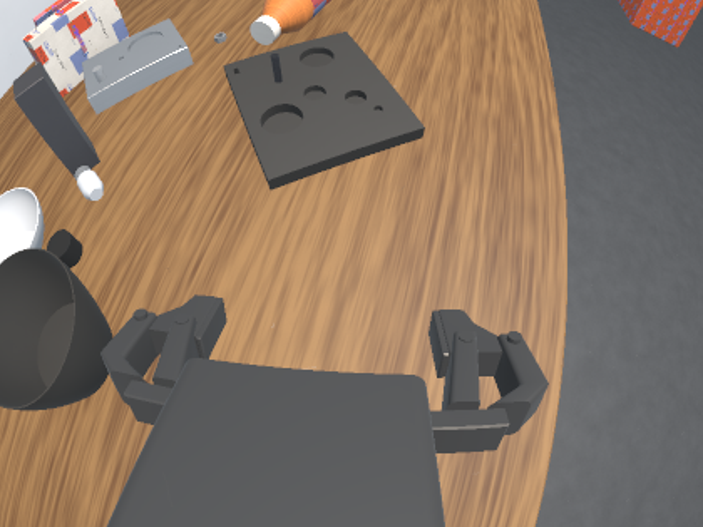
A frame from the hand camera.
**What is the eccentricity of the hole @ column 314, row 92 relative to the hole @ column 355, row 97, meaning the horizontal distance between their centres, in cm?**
3.7

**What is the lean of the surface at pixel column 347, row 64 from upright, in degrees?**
90

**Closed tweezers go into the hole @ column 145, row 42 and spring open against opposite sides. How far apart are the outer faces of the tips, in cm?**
4.5

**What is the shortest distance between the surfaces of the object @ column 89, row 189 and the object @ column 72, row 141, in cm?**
0.7

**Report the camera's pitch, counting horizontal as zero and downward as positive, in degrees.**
66

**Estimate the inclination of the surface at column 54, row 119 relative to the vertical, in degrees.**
0

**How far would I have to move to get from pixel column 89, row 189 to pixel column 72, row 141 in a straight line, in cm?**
5.0

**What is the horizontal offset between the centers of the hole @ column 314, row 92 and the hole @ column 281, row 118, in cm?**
4.2

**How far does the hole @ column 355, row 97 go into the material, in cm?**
0.8

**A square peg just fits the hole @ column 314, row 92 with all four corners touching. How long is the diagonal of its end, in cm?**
2.0

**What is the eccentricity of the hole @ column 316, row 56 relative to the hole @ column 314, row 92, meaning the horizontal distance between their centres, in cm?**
5.7

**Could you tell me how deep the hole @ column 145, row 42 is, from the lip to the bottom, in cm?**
0.4

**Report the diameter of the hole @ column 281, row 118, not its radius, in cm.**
3.7

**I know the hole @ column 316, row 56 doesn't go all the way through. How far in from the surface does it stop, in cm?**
0.8

